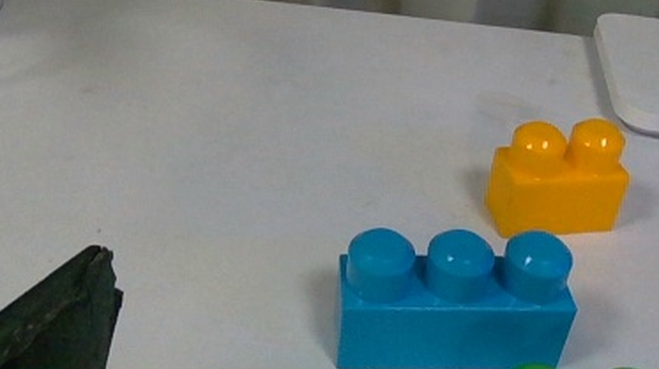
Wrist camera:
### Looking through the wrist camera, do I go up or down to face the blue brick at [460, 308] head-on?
Down

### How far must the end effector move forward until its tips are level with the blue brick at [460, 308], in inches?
5.1 inches

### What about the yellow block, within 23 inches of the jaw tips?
Yes

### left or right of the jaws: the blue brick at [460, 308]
Right

